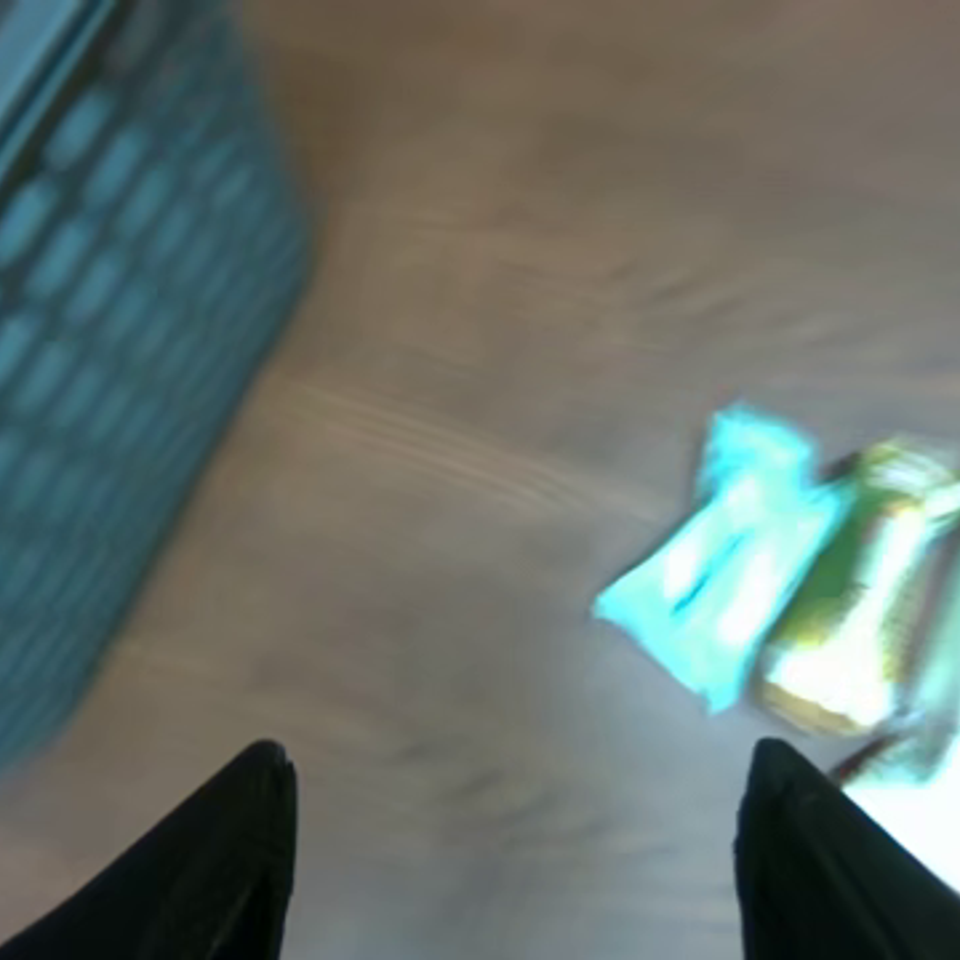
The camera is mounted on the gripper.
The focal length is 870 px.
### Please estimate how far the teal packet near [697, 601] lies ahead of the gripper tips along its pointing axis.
About 11 in.

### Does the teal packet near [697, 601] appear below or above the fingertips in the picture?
Above.

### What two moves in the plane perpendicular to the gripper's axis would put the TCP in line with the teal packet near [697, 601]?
Right: 4 in; down: 6 in.

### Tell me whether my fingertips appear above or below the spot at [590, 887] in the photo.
Above.

